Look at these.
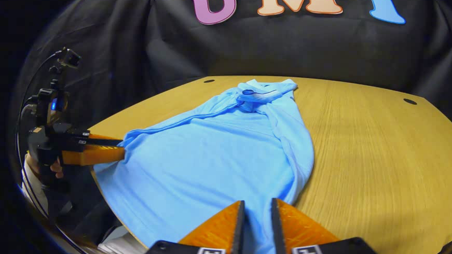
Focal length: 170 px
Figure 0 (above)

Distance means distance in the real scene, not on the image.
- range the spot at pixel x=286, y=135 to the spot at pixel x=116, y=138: 40.1 cm.
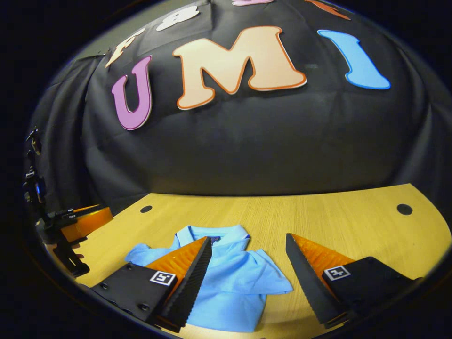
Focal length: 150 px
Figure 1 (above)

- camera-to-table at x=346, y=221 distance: 23.7 cm.
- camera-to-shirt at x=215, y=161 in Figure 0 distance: 23.0 cm.
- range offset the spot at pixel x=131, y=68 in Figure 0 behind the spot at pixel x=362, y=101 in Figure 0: 49.2 cm.
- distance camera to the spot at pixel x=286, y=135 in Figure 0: 24.2 cm.
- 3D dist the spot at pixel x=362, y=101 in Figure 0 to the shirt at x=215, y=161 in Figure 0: 41.6 cm.
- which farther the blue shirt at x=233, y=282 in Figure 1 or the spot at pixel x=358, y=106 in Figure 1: The spot at pixel x=358, y=106 in Figure 1.
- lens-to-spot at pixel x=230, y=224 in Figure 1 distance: 35.3 cm.
